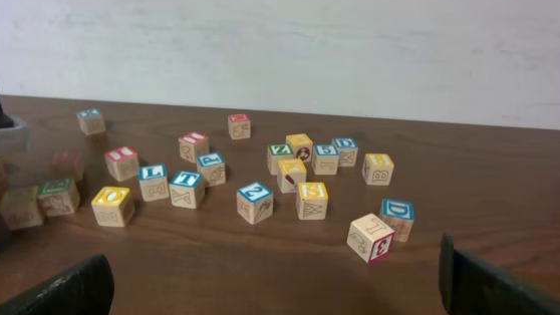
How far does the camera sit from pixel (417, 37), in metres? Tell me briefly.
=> Looks like 0.538 m.
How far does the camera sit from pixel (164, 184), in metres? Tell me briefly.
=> Looks like 0.366 m.
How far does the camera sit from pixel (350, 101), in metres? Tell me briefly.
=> Looks like 0.599 m.
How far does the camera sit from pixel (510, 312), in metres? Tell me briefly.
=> Looks like 0.070 m.
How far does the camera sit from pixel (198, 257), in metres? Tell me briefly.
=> Looks like 0.305 m.
